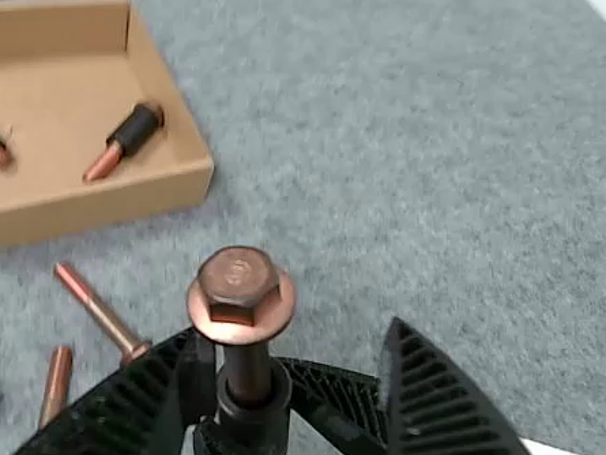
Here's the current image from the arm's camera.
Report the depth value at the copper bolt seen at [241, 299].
11.6 cm
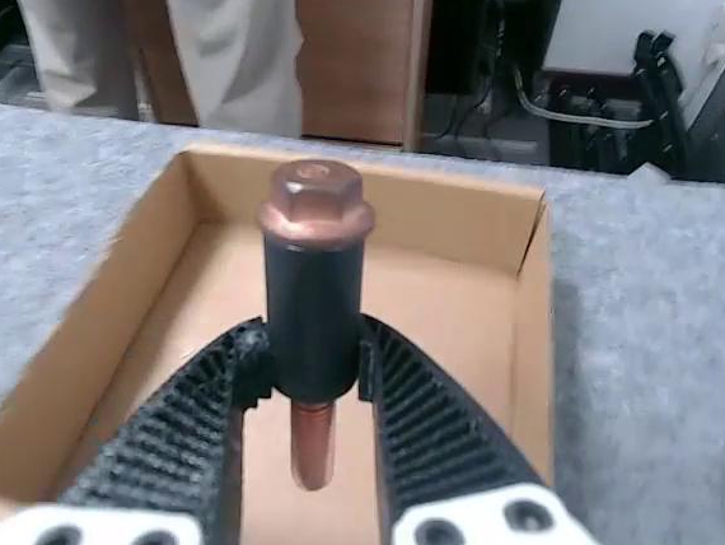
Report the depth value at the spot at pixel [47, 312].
23.6 cm
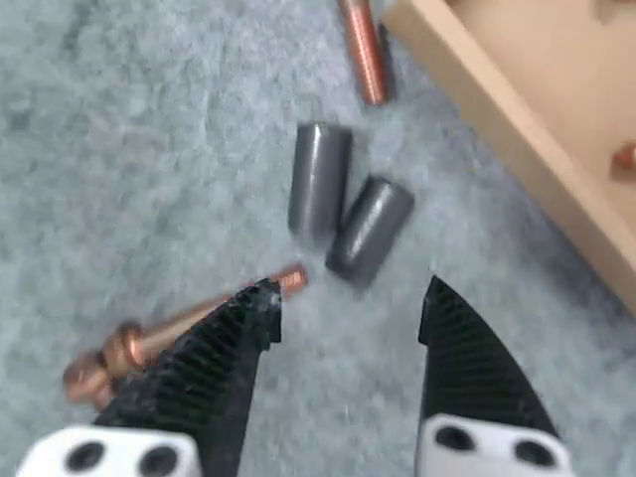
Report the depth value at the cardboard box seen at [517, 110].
11.0 cm
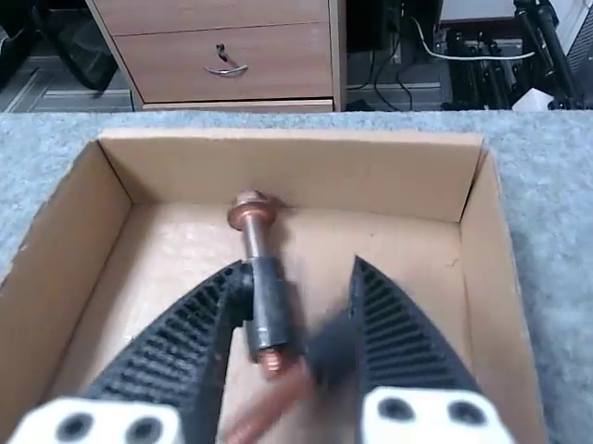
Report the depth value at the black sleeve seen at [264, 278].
15.0 cm
